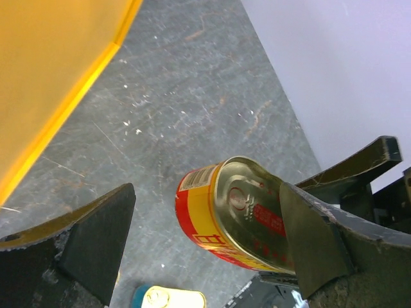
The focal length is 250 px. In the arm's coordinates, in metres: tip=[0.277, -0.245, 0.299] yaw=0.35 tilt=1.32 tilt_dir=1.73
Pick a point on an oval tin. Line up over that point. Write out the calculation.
Oval tin: pixel (238, 217)
Where the gripper would land: (185, 193)
Gap right in the image ≈ 0.034 m
Gap up in the image ≈ -0.016 m
Image right, in the arm's axes = (cos(yaw), sin(yaw)) = (cos(0.35), sin(0.35)) = (0.939, 0.343)
Image up, in the arm's axes = (-sin(yaw), cos(yaw)) = (-0.343, 0.939)
Move = gap right * image right + gap up * image up = 0.034 * (0.939, 0.343) + (-0.016) * (-0.343, 0.939) = (0.037, -0.003) m
New position = tip + move = (0.277, -0.245) + (0.037, -0.003) = (0.314, -0.248) m
Length of the move = sqrt(0.037^2 + (-0.003)^2) = 0.037 m
Lined up already (within 0.02 m)? 0.037 >= 0.02, so no
